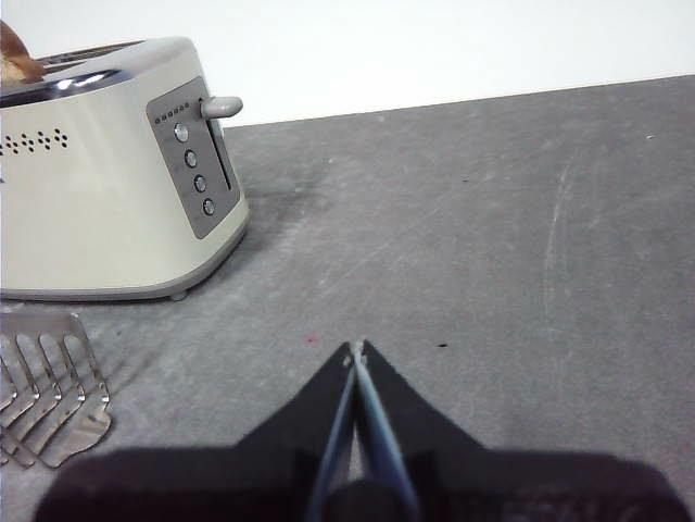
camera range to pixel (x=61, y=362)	35.9 centimeters
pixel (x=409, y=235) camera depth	42.8 centimeters
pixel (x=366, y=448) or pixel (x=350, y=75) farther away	Pixel (x=350, y=75)
